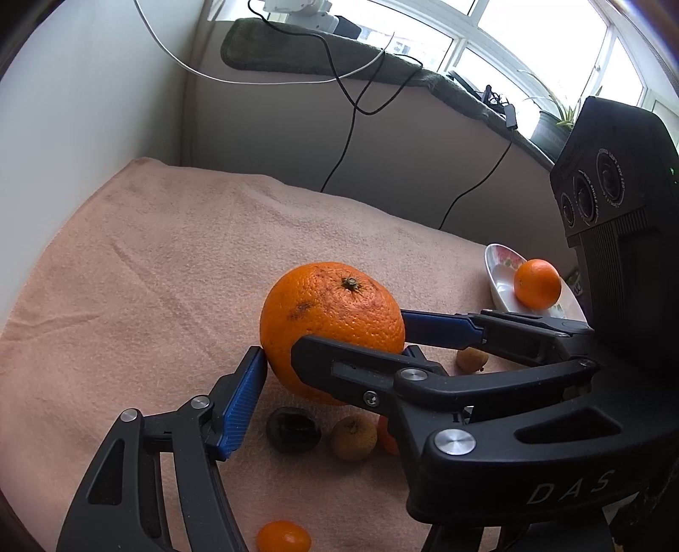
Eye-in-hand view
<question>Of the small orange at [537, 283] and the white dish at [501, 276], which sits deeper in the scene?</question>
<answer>white dish</answer>
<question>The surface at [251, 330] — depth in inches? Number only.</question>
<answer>6.2</answer>
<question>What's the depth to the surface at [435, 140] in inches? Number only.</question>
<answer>14.1</answer>
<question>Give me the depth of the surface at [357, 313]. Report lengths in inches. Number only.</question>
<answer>4.2</answer>
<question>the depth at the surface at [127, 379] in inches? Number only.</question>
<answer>4.1</answer>
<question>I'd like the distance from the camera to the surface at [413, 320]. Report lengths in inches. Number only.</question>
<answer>5.5</answer>
